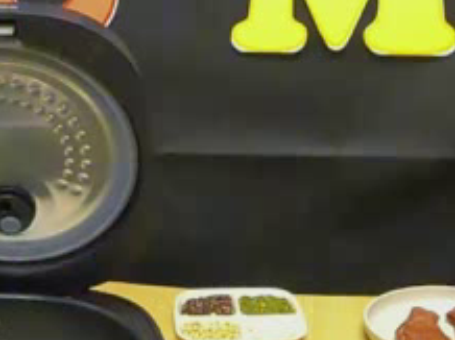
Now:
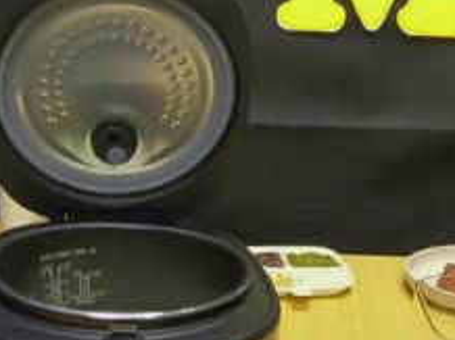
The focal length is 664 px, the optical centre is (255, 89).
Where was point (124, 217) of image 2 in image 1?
[23, 288]
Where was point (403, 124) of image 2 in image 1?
[373, 151]
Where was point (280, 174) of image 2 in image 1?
[238, 208]
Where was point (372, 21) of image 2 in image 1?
[336, 40]
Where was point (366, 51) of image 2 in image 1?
[330, 72]
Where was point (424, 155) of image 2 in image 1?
[396, 183]
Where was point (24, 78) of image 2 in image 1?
out of view
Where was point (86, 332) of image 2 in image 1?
out of view
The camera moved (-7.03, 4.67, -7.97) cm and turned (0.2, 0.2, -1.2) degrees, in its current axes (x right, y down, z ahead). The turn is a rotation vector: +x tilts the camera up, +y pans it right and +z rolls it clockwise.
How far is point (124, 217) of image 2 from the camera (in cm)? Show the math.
Match in image 1: (23, 288)
Lens distortion: too large to triangulate
Depth by eye ≈ 53.0 cm
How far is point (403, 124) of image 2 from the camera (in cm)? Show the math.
Match in image 1: (373, 151)
Lens distortion: too large to triangulate
Depth by eye ≈ 105.5 cm
